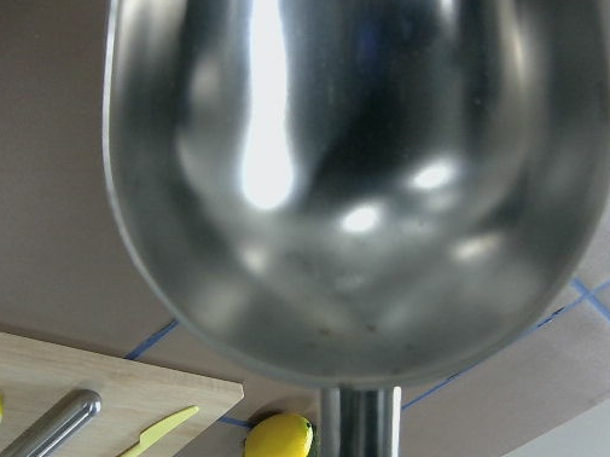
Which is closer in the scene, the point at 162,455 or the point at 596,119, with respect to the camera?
the point at 596,119

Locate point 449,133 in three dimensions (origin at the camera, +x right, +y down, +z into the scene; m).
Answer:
(0.035, -0.023, 0.133)

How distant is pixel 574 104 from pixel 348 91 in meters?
0.060

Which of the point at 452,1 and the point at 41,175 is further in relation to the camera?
the point at 41,175

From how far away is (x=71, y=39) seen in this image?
0.301 meters

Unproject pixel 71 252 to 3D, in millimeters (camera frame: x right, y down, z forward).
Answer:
(-172, 17, 413)

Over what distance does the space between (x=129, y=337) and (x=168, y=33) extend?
41.9cm

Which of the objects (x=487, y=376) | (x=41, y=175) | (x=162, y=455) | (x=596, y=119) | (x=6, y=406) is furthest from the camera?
(x=487, y=376)

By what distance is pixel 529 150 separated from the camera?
0.448ft

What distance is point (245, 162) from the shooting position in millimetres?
131

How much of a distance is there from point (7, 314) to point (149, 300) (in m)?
0.108

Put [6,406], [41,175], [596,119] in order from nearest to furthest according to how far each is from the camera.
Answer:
[596,119], [41,175], [6,406]

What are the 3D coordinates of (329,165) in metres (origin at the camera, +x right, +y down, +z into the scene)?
(0.006, -0.015, 0.130)

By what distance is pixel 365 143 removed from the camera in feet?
0.428

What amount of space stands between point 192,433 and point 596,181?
58.3 centimetres

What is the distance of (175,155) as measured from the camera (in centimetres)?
13.1

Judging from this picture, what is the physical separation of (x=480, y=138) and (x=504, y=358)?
677 millimetres

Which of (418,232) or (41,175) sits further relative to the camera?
(41,175)

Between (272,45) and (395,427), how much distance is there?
0.089 m

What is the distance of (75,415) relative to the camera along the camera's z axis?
51.2cm

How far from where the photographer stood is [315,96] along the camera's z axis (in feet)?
0.425

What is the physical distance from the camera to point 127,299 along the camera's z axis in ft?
1.532

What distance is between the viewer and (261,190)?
0.427ft
